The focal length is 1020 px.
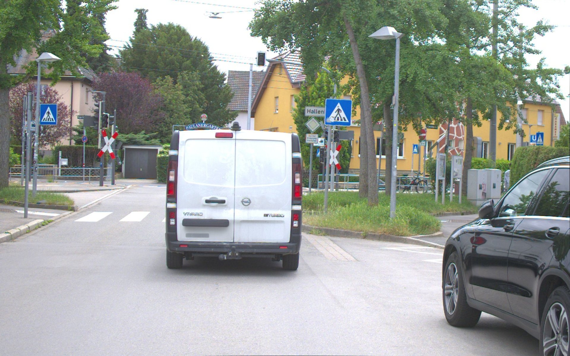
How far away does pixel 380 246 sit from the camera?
19026 mm

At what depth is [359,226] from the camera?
21.0 metres

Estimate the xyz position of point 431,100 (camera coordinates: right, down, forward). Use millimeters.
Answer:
(5006, -2467, 34284)

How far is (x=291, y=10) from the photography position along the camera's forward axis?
23.2 metres

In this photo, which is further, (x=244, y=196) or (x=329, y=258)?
(x=329, y=258)

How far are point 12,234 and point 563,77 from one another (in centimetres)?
2672

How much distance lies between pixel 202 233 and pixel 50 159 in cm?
6202

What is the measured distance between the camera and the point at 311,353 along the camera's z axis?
811cm

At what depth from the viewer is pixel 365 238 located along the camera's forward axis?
20458 millimetres

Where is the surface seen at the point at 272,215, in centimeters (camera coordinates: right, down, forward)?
(-13, 53, 1319)

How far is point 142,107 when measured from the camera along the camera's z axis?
78007 millimetres

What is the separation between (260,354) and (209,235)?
17.3 ft

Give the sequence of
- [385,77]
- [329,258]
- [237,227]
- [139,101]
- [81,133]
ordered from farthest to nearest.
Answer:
[139,101], [81,133], [385,77], [329,258], [237,227]

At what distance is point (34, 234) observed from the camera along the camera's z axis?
1984 centimetres

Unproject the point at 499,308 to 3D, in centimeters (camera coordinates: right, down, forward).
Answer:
(207, 128, 976)

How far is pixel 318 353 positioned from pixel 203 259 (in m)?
5.13

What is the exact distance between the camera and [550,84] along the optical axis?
39.1m

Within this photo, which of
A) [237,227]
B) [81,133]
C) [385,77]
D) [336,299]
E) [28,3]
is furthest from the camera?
[81,133]

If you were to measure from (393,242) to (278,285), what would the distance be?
7.38m

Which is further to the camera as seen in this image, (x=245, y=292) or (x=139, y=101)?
(x=139, y=101)

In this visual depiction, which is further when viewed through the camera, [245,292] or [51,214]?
[51,214]

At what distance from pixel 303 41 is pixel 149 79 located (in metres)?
55.1

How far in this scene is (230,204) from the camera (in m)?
13.0
